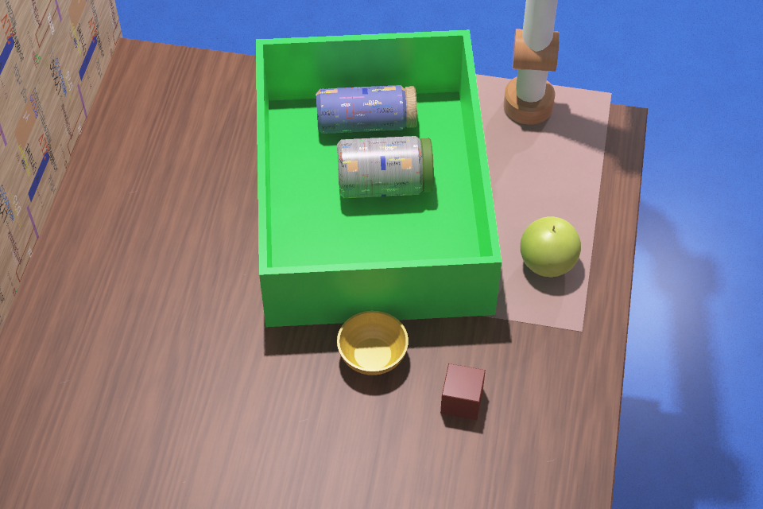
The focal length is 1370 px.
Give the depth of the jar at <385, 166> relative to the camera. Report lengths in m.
Approx. 1.85 meters.
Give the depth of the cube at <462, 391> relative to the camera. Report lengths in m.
Approx. 1.68 meters.
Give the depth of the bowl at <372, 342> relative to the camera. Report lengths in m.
Approx. 1.77 meters.
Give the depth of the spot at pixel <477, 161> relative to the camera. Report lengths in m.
Approx. 1.83 meters.
